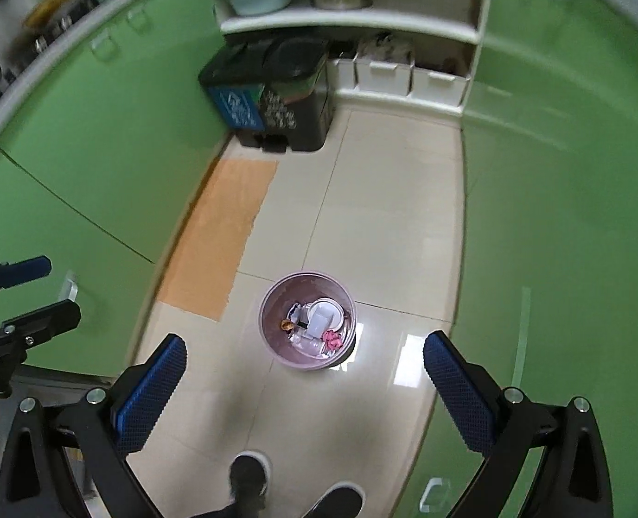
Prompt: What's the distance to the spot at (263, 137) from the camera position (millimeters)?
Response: Around 995 millimetres

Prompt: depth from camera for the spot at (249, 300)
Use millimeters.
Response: Around 833 millimetres

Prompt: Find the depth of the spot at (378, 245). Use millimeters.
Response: Around 843 millimetres

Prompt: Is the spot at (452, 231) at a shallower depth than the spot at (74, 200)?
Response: No

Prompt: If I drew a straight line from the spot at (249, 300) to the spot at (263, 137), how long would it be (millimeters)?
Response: Around 603 millimetres

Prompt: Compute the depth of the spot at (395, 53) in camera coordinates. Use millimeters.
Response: Around 879 millimetres

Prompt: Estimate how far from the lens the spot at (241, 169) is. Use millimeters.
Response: Around 1027 millimetres

